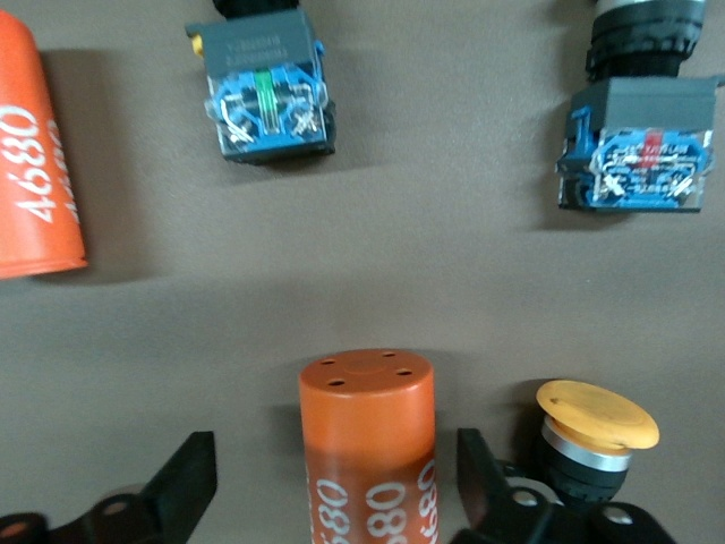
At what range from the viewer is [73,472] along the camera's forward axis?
0.177 m

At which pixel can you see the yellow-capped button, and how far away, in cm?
(595, 438), 14.0 cm

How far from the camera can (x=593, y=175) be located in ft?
0.444

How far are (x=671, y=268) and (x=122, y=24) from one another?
0.217 m

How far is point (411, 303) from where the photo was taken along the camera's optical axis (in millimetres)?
165

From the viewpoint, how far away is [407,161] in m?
0.158

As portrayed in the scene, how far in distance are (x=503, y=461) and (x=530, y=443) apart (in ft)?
0.042

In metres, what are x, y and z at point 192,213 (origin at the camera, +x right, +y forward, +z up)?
(-0.065, 0.162, 0.023)

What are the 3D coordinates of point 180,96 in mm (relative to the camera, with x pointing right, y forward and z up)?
(-67, 157, 65)

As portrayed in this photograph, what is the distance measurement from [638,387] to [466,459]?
3.18 inches

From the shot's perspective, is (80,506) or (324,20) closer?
(324,20)

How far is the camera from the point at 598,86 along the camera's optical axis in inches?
5.28

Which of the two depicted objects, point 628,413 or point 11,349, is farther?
point 11,349

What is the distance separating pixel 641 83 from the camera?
0.128m

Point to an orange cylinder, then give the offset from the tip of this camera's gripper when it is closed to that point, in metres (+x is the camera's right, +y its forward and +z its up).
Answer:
(368, 447), offset (0.011, -0.035, 0.012)

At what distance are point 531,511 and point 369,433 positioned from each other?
47mm

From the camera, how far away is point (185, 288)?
0.545ft

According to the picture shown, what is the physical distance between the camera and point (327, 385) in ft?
0.443

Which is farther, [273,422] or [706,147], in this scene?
[273,422]
